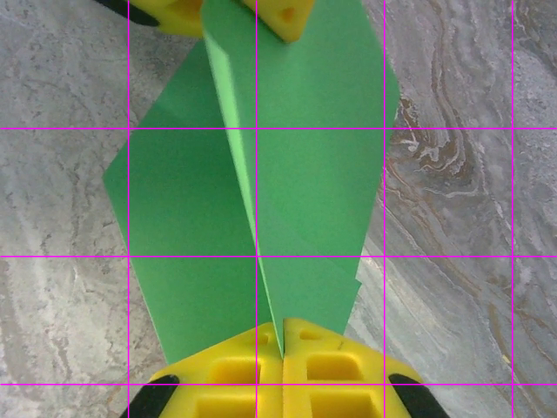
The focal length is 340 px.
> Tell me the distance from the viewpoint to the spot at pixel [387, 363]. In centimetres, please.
6.7
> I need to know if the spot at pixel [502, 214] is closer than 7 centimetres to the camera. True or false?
false
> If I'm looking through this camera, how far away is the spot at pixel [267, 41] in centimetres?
9.2
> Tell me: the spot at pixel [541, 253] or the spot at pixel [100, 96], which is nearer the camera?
spot at pixel [100, 96]
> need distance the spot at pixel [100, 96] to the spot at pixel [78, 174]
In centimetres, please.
3.3
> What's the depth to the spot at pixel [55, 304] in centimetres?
10.1
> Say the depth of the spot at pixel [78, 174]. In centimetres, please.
11.6
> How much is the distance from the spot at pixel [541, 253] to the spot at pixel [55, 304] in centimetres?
20.1
